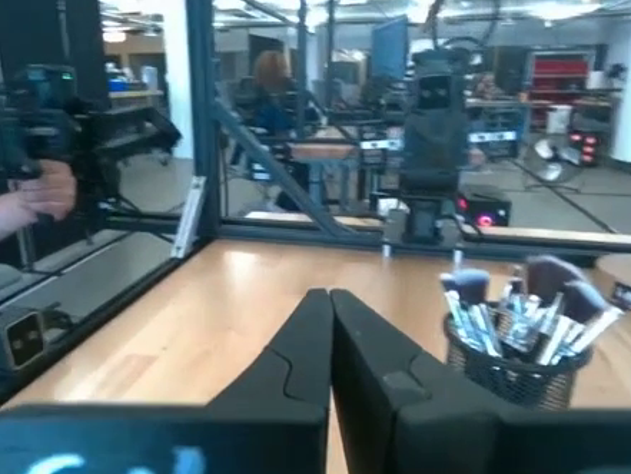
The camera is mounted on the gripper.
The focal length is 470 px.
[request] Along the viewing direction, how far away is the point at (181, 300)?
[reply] 55.7 cm.
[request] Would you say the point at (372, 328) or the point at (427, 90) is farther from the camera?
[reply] The point at (427, 90) lies farther out.
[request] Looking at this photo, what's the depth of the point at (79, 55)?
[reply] Depth: 249.4 cm.
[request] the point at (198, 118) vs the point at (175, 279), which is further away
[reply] The point at (198, 118) is the more distant one.
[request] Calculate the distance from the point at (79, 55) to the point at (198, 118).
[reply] About 221.7 cm, straight-line.
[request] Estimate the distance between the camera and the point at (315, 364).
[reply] I'd say 7.1 cm.
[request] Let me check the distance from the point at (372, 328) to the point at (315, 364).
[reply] Best guess: 1.8 cm.
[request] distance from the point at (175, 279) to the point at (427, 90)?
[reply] Just about 39.6 cm.
